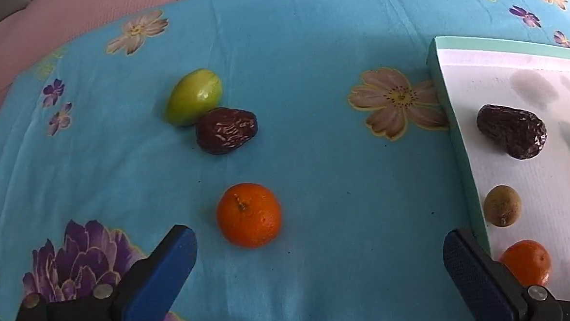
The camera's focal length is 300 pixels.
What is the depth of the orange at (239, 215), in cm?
17.1
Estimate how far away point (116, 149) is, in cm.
21.4
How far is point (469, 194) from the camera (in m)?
0.170
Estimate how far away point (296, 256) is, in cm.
16.8
